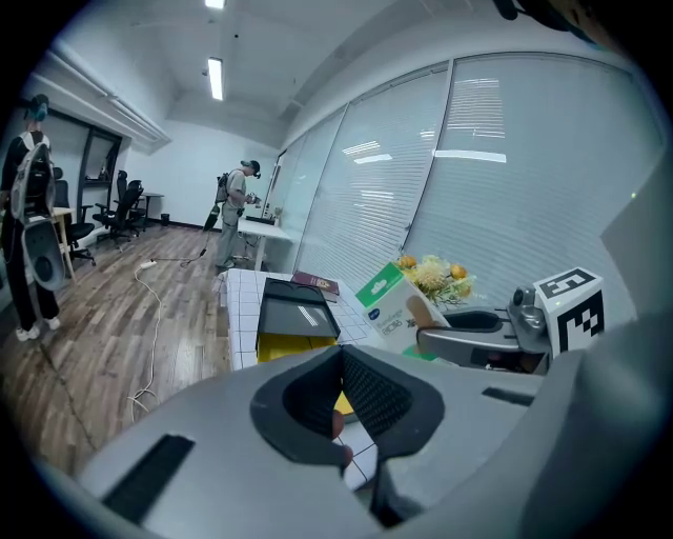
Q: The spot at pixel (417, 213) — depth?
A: That's 0.662 m.
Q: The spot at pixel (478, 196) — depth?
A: That's 0.459 m.
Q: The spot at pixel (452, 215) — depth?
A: That's 0.544 m.
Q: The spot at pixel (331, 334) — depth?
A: That's 0.390 m.
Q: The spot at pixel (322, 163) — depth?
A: That's 1.473 m.
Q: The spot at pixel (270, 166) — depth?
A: That's 3.548 m.
